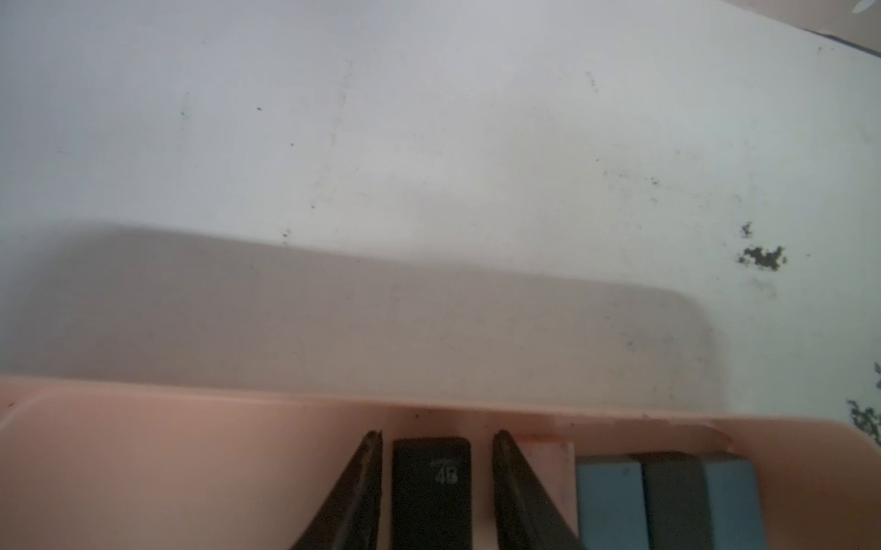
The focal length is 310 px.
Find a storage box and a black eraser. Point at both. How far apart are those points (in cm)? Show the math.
Storage box: pixel (191, 475), depth ≈ 9.1 cm
Black eraser: pixel (432, 490), depth ≈ 8.9 cm
Difference in the image plane ≈ 7.1 cm
Depth difference = 9.1 - 8.9 = 0.2 cm
Distance = sqrt(difference in the image plane^2 + depth difference^2) = sqrt(7.1^2 + 0.2^2) = 7.1 cm
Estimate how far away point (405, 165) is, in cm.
12.4
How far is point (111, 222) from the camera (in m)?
0.10
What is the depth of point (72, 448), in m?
0.09
